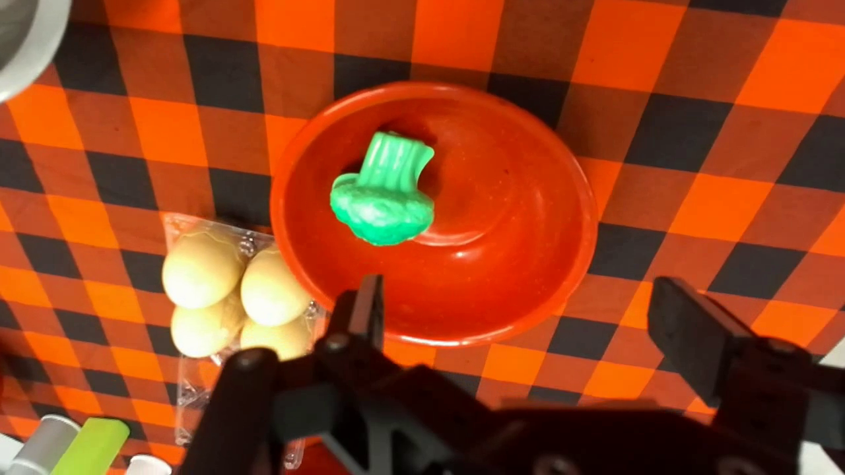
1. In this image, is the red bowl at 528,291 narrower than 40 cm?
yes
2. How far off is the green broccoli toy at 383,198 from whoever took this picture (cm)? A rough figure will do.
~24 cm
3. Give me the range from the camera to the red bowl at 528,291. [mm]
~269 mm
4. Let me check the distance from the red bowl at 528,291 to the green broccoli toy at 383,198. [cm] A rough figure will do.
~10 cm
